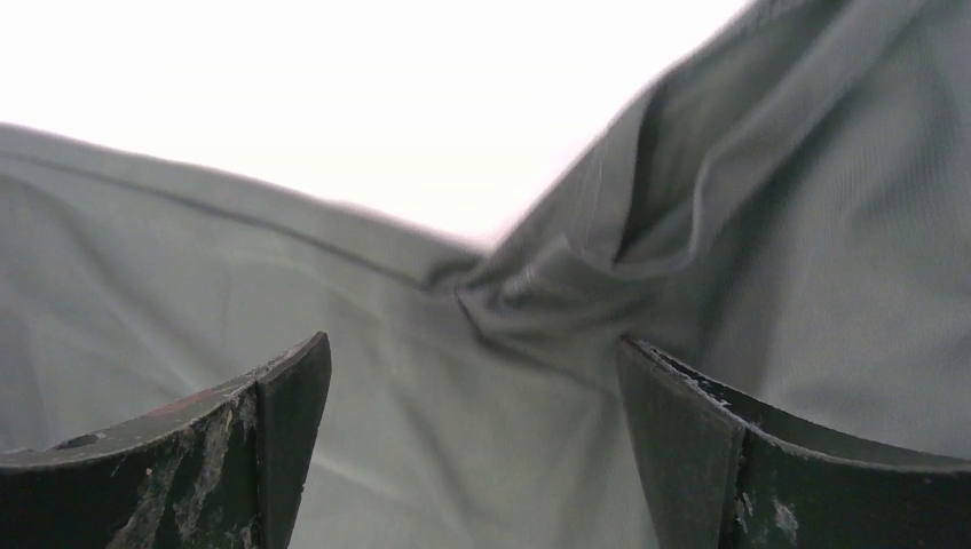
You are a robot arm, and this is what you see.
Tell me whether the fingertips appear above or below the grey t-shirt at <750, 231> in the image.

below

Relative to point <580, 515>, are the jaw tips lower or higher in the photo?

higher

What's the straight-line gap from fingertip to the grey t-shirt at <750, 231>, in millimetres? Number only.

88

